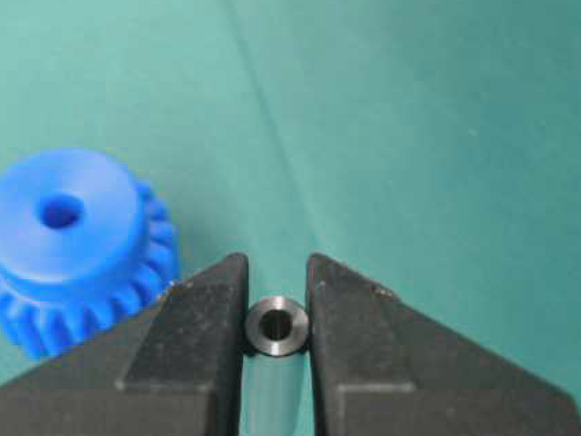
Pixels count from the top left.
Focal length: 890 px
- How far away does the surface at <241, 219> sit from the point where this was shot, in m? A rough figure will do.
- ~0.32 m
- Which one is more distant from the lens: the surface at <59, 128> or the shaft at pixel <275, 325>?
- The surface at <59, 128>
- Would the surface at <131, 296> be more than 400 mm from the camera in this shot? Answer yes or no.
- No
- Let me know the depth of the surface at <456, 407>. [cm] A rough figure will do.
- ~9 cm
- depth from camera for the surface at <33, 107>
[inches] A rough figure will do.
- ~14 in
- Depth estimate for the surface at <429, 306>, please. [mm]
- ~305 mm
